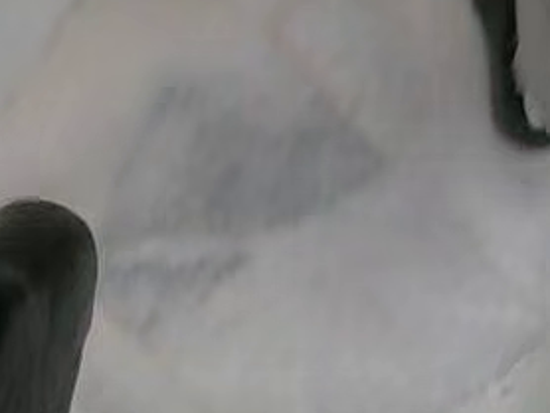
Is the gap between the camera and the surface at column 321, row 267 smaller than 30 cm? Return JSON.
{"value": false}

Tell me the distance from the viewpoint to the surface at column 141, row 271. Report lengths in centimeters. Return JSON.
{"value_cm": 59.3}

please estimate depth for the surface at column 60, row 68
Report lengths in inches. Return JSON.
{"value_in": 22.3}

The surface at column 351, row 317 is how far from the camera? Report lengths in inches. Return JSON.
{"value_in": 23.0}

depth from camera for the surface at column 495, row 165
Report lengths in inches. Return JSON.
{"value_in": 21.7}

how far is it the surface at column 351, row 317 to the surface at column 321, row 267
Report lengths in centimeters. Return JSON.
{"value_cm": 4.3}

